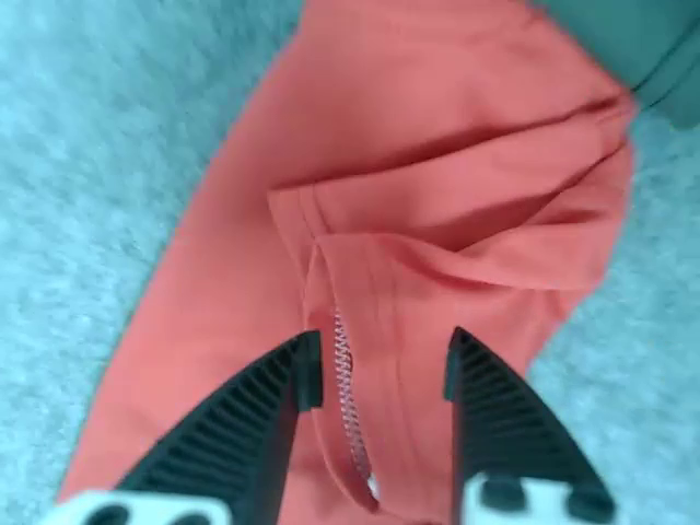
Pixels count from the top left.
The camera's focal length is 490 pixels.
1. If you measured straight from the spot at pixel (329,150) to the spot at pixel (49,412) with a ruler, what would you get? Measure in centimetres.
16.3
2. Point to a red shirt.
(438,143)
